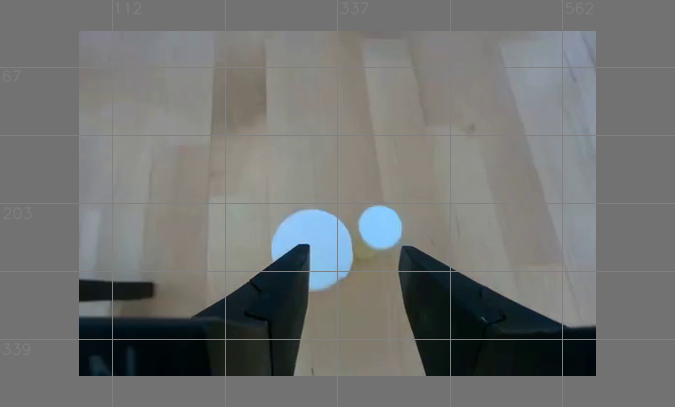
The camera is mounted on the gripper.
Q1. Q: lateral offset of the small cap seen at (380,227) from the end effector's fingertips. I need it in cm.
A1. 2.1 centimeters to the right.

